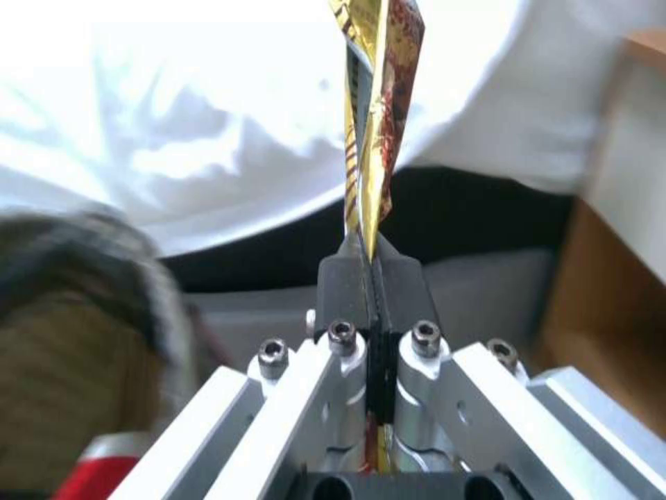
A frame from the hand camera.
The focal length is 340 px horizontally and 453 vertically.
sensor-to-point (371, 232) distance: 11.7 centimetres.
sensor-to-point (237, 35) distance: 32.8 centimetres.
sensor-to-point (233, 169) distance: 37.5 centimetres.
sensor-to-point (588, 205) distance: 48.7 centimetres.
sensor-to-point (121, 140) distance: 39.4 centimetres.
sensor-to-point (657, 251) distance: 38.9 centimetres.
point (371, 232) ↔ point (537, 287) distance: 59.5 centimetres.
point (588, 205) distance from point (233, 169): 49.8 centimetres.
